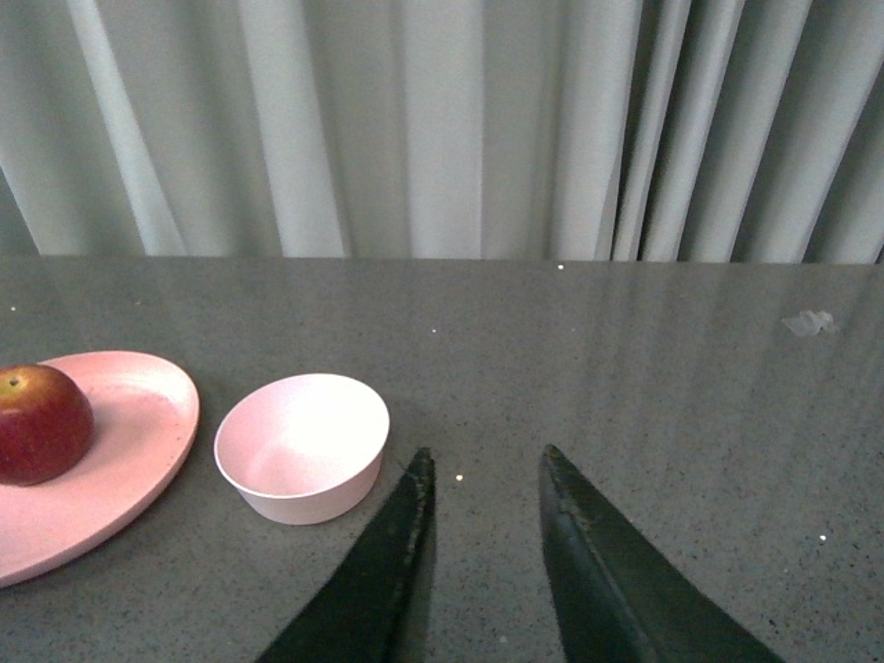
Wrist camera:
lens-to-bowl located at (300,449) distance: 427 mm
distance camera to the plate located at (131,463): 414 mm
the bowl located at (300,449) measured width: 121 mm
